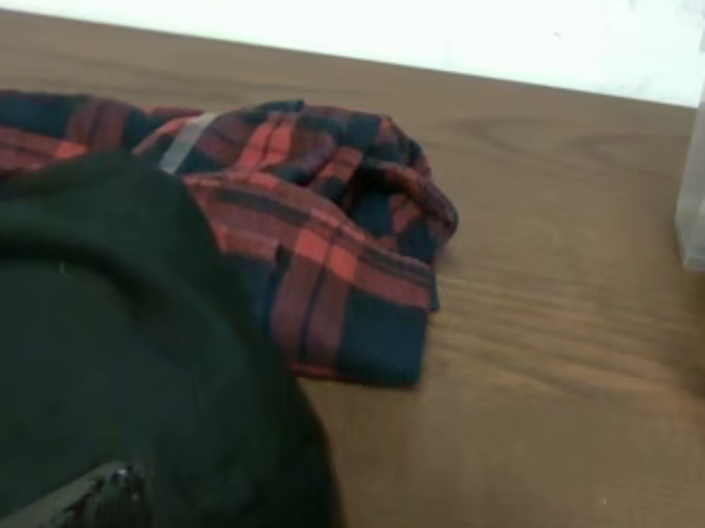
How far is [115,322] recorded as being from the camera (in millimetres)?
260

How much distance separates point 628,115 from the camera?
0.55 metres

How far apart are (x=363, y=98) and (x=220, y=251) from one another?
0.959ft

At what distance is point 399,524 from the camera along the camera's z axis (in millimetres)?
264

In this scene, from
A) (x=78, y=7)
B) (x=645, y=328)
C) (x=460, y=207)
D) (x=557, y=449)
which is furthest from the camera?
(x=78, y=7)

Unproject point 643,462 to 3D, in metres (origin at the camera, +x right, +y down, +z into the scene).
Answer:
(0.123, 0.085, 0.283)

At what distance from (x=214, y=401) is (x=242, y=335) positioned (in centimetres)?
3.0

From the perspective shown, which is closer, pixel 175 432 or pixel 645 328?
pixel 175 432

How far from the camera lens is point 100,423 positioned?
0.24m

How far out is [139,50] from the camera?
0.61 m

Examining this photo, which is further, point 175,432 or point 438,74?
point 438,74

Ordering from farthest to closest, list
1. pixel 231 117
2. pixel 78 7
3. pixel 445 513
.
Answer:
pixel 78 7 → pixel 231 117 → pixel 445 513

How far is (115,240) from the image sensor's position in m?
0.28

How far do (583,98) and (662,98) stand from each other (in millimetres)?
73

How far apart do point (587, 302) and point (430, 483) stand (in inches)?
5.67

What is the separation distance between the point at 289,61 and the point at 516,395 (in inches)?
15.55

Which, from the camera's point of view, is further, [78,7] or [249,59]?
[78,7]

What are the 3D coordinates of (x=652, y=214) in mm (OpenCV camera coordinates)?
(195, -32, 431)

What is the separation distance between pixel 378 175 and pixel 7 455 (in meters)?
0.20

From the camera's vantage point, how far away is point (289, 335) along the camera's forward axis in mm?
297

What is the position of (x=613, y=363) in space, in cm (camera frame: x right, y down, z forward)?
(12.7, 4.9, 32.8)

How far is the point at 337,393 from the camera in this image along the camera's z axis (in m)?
0.32

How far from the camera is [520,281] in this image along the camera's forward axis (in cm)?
37.8
